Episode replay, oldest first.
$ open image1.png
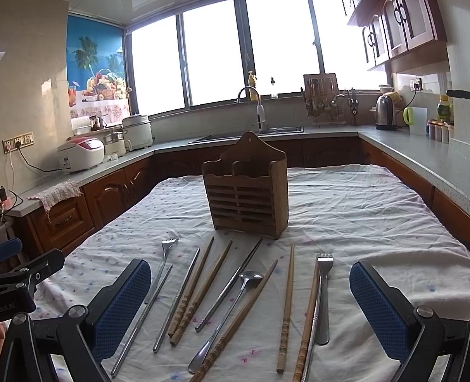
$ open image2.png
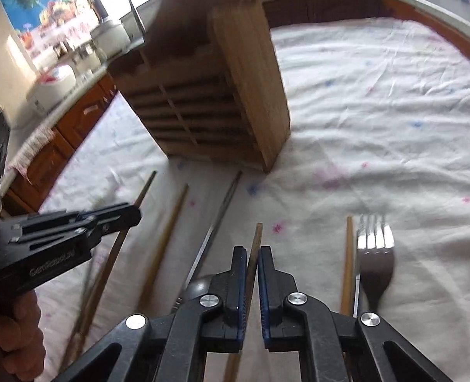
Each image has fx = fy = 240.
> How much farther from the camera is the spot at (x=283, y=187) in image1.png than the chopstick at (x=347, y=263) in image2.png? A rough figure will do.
0.3 m
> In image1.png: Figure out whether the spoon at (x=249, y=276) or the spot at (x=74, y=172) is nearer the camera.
the spoon at (x=249, y=276)
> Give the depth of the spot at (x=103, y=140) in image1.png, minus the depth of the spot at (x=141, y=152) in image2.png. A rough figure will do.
1.3 m
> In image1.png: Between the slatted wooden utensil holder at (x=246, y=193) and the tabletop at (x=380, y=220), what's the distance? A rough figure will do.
0.3 m
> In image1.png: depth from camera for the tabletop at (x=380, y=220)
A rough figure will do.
0.4 m
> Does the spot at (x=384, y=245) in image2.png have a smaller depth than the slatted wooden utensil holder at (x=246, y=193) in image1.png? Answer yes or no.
yes
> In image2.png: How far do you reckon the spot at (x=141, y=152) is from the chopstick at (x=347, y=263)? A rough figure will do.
0.3 m
